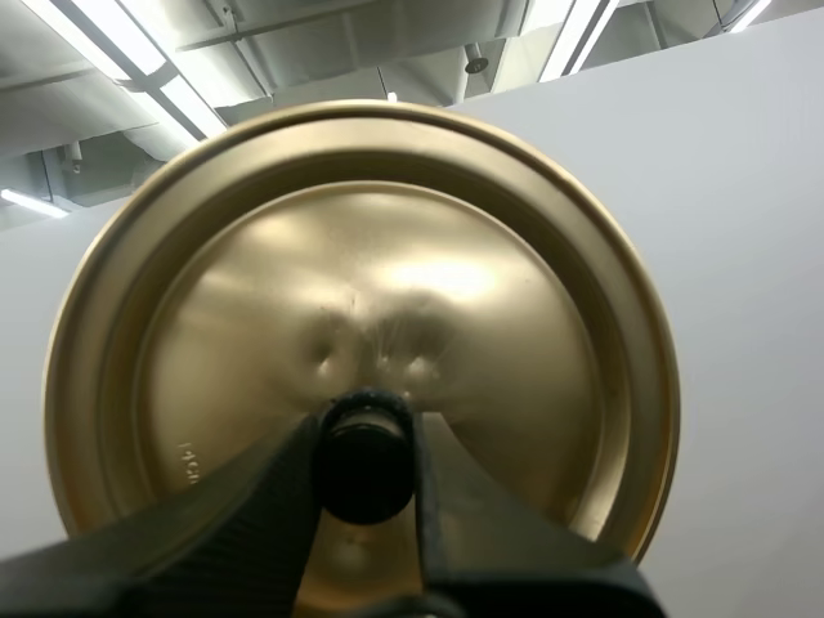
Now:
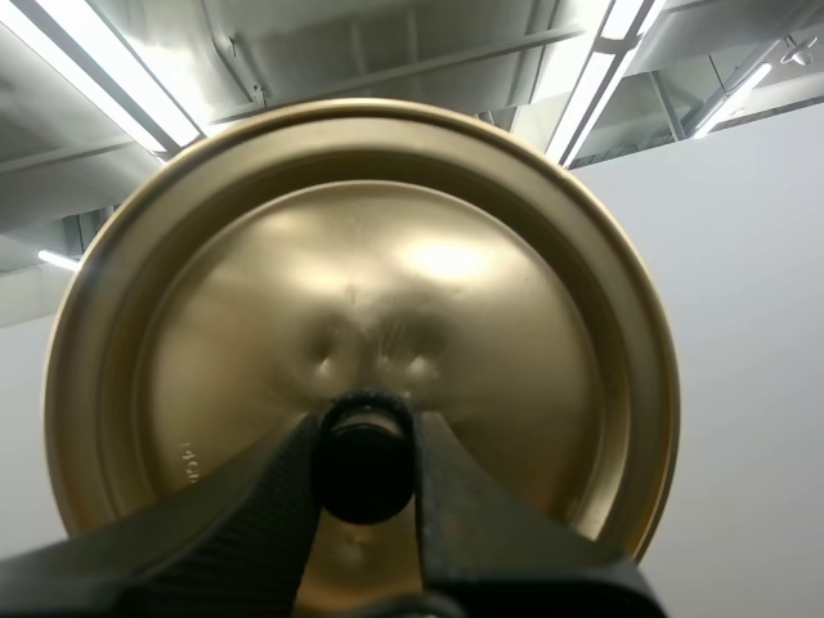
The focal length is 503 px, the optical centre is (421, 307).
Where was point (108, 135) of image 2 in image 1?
[67, 61]
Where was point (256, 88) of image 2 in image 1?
[226, 10]
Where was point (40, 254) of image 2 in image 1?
[3, 194]
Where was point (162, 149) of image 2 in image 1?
[126, 78]
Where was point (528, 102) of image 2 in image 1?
[518, 33]
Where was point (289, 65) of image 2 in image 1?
out of view
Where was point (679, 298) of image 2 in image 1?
[672, 214]
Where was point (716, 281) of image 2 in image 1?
[712, 197]
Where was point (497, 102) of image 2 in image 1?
[485, 33]
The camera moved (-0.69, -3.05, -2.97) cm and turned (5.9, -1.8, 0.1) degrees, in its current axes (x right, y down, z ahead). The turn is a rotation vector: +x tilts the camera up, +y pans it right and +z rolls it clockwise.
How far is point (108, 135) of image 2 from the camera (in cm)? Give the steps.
Match in image 1: (67, 61)
Lens distortion: small
With the camera's turn undone = (67, 61) rotated by (-5.9, 1.8, -0.1) degrees = (104, 127)
Disparity in y = 127 − 135 = -8 px, too small to triangulate
Estimated depth ≈ 260.5 cm
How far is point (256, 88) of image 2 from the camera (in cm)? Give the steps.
Match in image 1: (226, 10)
Lens distortion: small
With the camera's turn undone = (226, 10) rotated by (-5.9, 1.8, -0.1) degrees = (253, 79)
Disparity in y = 79 − 88 = -9 px, too small to triangulate
Estimated depth ≈ 242.9 cm
